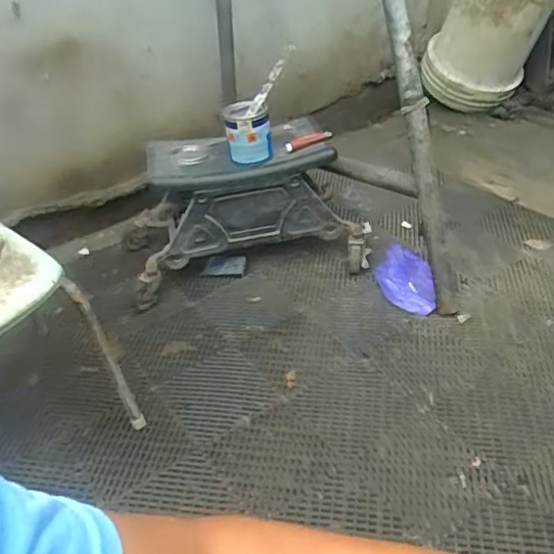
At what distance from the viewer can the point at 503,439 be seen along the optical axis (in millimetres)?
1081

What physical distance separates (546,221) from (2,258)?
1.439m

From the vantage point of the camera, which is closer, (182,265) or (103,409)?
(103,409)

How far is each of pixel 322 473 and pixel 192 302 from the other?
58.0 centimetres

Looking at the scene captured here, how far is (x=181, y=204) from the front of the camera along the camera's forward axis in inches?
61.80

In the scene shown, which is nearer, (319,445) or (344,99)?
(319,445)

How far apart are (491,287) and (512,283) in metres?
0.057

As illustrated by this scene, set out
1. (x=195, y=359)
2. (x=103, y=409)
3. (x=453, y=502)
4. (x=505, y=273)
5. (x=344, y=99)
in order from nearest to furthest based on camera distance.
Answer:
1. (x=453, y=502)
2. (x=103, y=409)
3. (x=195, y=359)
4. (x=505, y=273)
5. (x=344, y=99)

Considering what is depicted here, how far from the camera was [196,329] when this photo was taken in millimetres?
1384

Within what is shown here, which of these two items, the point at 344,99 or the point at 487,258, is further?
the point at 344,99

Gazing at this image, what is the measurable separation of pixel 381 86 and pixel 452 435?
1.740 meters

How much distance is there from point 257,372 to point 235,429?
161mm

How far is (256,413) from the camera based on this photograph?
1169mm

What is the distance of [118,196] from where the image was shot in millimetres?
1905

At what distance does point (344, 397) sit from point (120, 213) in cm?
108.4

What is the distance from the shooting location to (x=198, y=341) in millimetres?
1351

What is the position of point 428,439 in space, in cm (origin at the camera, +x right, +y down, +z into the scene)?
(28.8, 30.8, 109.4)

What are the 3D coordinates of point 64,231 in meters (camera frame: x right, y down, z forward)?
(-0.684, -0.147, 1.858)

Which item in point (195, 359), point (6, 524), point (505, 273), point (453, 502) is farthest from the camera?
point (505, 273)

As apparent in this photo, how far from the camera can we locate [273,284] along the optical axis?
1.506m

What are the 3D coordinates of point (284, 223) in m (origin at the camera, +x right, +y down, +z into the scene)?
(0.020, -0.137, 1.466)

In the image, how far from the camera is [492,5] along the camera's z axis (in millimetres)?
1951

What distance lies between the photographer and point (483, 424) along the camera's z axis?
110.8 centimetres
